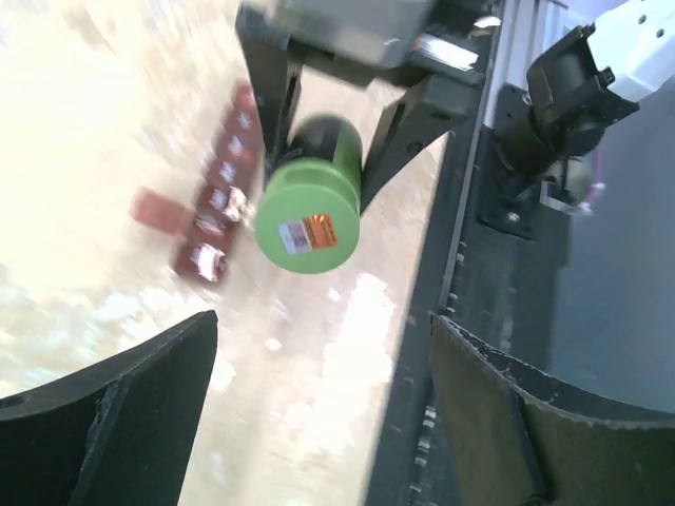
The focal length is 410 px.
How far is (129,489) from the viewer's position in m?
0.086

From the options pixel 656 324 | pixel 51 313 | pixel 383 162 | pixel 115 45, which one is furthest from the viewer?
pixel 656 324

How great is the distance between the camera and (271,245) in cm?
19.6

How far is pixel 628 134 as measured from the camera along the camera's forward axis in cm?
53.3

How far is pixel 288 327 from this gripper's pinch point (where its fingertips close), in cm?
21.8

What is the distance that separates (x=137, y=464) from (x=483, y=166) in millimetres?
451

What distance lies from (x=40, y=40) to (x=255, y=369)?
37.3cm

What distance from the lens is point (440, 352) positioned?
0.132 meters

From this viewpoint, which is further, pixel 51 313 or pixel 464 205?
pixel 464 205

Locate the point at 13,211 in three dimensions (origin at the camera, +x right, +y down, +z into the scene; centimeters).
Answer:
(-27.3, -3.7, 33.5)

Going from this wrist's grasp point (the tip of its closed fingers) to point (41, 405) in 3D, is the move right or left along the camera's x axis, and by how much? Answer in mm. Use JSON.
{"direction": "left", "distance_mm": 44}

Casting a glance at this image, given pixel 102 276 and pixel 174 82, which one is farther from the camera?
pixel 174 82

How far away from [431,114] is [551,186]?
356 millimetres

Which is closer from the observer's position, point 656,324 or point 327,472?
point 327,472

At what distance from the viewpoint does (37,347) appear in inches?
12.18

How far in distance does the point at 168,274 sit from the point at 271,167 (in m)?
0.174

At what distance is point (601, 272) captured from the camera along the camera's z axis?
0.450 meters

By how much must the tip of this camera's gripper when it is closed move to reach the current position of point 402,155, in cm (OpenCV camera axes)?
(3.8, -7.6, 6.0)

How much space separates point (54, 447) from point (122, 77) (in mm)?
426

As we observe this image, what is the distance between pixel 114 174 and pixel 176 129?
0.236 feet

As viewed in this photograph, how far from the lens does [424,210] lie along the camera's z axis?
0.431 meters

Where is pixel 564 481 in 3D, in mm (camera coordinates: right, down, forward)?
(33, 34, 61)

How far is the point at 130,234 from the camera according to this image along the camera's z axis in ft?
1.154

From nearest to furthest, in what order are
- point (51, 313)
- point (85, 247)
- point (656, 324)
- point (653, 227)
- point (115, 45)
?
1. point (51, 313)
2. point (85, 247)
3. point (115, 45)
4. point (656, 324)
5. point (653, 227)

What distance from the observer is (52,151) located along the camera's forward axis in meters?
0.358

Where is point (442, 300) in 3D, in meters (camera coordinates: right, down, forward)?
(0.097, 0.044, 0.407)

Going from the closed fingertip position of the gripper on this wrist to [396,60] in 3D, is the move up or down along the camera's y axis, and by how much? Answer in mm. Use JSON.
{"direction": "up", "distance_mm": 81}
